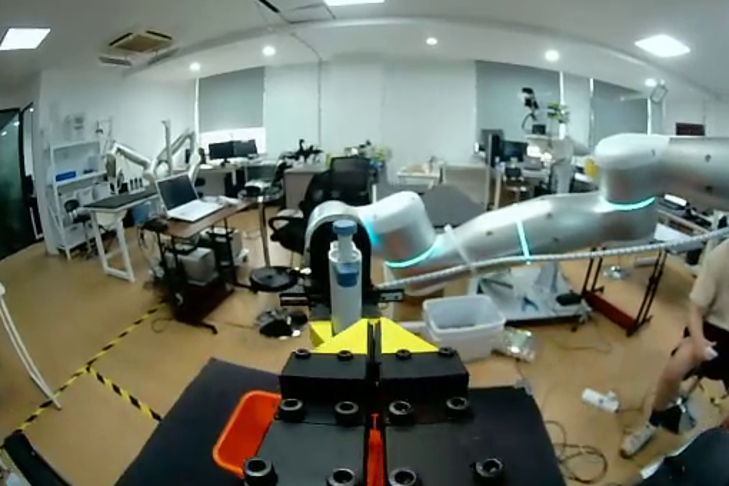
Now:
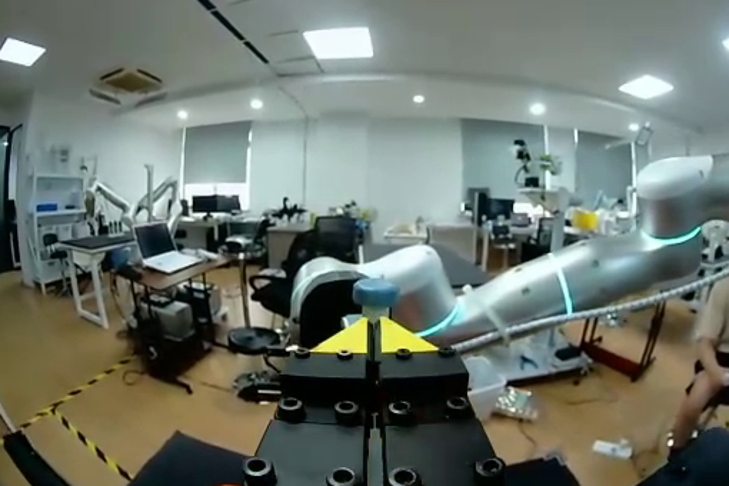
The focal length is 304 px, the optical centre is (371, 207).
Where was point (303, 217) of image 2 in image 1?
[319, 158]
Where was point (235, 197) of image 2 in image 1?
[251, 142]
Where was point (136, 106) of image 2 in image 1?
[148, 64]
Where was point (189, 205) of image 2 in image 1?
[206, 152]
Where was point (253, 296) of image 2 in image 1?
[272, 237]
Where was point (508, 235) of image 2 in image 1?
[520, 177]
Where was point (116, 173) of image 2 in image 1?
[132, 130]
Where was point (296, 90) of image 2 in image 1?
[308, 36]
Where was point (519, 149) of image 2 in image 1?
[527, 97]
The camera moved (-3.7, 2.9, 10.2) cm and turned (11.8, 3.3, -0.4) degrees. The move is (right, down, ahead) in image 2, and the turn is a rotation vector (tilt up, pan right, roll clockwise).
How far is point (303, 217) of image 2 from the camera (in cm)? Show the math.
Same point in image 1: (319, 158)
Lens distortion: small
With the camera's turn undone = (319, 158) rotated by (-11.8, -3.3, 0.4) degrees = (302, 220)
Disparity in y = 220 - 217 = 3 px, too small to triangulate
Depth by eye ≈ 436.9 cm
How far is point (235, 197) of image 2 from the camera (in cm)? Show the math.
Same point in image 1: (251, 142)
Lens distortion: too large to triangulate
Depth by eye ≈ 506.2 cm
